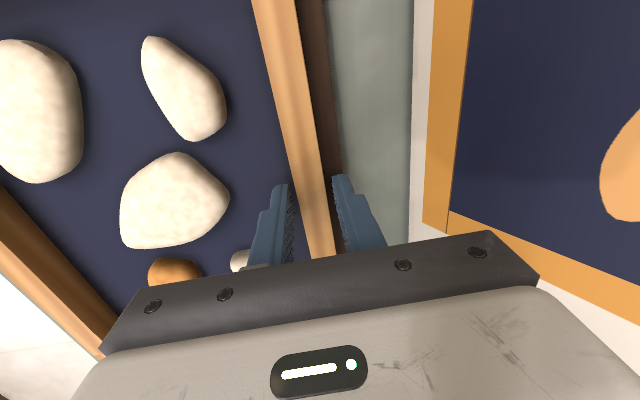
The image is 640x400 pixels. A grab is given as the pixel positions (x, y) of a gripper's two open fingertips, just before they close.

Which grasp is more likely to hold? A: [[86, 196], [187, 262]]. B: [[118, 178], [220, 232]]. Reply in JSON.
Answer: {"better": "B", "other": "slips"}

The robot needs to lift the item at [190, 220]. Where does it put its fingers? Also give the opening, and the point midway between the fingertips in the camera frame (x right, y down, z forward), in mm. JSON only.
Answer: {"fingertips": [[114, 166], [214, 241]], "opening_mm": 77, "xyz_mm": [-102, 5, 171]}

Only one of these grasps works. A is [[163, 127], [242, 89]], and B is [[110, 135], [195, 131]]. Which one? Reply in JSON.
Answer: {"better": "A", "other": "finger_hits_object"}

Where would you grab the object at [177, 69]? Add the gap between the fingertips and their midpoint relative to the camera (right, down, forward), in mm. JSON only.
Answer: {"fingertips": [[148, 110], [232, 67]], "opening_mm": 54, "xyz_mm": [-71, -60, 136]}

